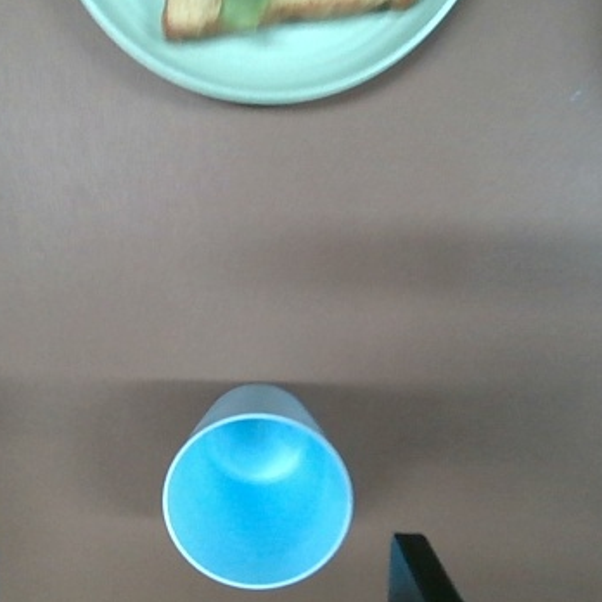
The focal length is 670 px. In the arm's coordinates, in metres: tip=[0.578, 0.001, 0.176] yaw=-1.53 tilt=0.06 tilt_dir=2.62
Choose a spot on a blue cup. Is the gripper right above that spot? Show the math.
Blue cup: pixel (258, 490)
Where the gripper would land: (222, 410)
Gap right in the picture: about 0.016 m
Gap up in the picture: about -0.056 m
Picture right, in the arm's axes = (cos(yaw), sin(yaw)) = (cos(-1.53), sin(-1.53)) = (0.041, -0.999)
Picture up, in the arm's axes = (-sin(yaw), cos(yaw)) = (0.999, 0.041)
Move = gap right * picture right + gap up * picture up = 0.016 * (0.041, -0.999) + (-0.056) * (0.999, 0.041) = (-0.055, -0.018) m
Target = tip + move = (0.578, 0.001) + (-0.055, -0.018) = (0.523, -0.017) m
Distance to move = sqrt((-0.055)^2 + (-0.018)^2) = 0.058 m
Lined up (within 0.02 m)? 0.058 >= 0.02, so no
